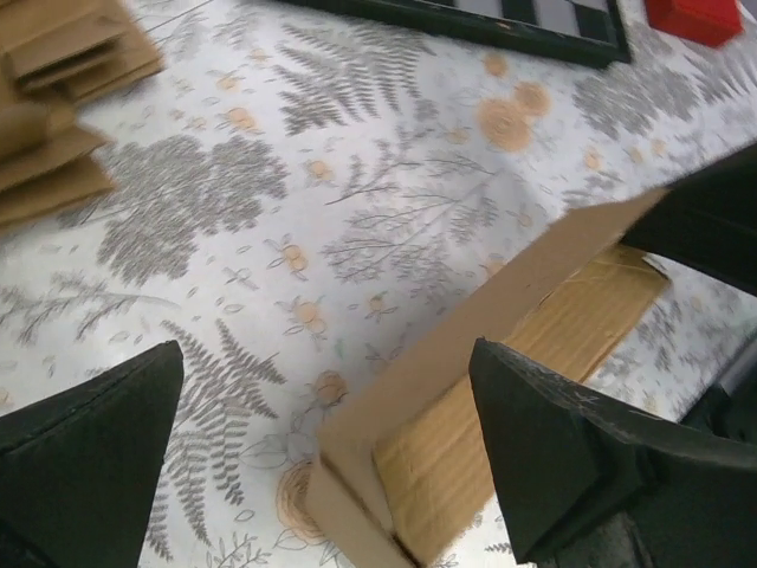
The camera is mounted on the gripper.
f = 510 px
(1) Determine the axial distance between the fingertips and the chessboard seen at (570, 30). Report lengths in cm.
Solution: 33.4
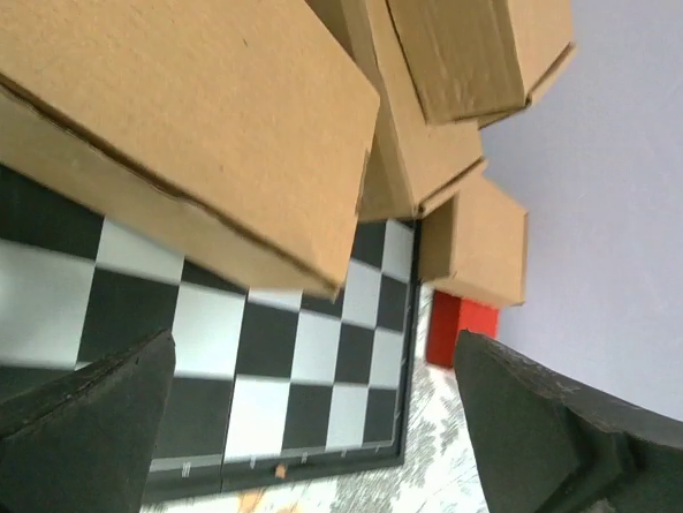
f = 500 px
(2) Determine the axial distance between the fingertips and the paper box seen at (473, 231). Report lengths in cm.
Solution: 16.8
